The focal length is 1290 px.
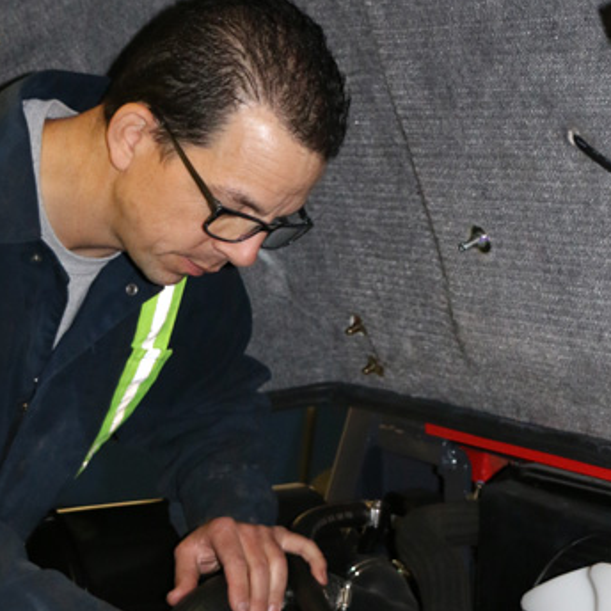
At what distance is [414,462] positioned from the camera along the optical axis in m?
1.74

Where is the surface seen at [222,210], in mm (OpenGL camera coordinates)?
(-89, 102, -1394)

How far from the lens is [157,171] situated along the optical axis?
56.8 inches

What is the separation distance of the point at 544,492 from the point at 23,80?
76cm

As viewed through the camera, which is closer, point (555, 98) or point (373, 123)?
point (555, 98)

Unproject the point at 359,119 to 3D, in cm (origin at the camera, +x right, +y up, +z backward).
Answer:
(6, 21, -149)

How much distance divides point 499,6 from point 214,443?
764 mm

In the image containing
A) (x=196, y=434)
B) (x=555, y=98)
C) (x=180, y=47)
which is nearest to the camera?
(x=555, y=98)

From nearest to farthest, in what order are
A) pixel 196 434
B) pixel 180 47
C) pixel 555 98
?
pixel 555 98, pixel 180 47, pixel 196 434

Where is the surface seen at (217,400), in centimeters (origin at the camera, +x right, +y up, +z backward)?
(-12, -13, -179)

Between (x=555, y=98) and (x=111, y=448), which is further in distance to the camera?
(x=111, y=448)

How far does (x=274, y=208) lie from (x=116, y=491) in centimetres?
63

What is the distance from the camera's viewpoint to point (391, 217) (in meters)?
1.56

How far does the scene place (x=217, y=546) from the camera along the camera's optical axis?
143cm

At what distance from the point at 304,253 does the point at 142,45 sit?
0.37m

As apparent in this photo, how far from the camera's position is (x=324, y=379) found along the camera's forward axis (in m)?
1.89

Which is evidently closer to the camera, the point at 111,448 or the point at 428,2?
the point at 428,2

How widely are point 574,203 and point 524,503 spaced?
0.35 meters

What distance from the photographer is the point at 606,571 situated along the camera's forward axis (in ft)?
4.27

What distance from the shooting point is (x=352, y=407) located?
6.00 ft

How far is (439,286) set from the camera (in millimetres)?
1550

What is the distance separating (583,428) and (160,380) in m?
0.61

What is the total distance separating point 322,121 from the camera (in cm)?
139
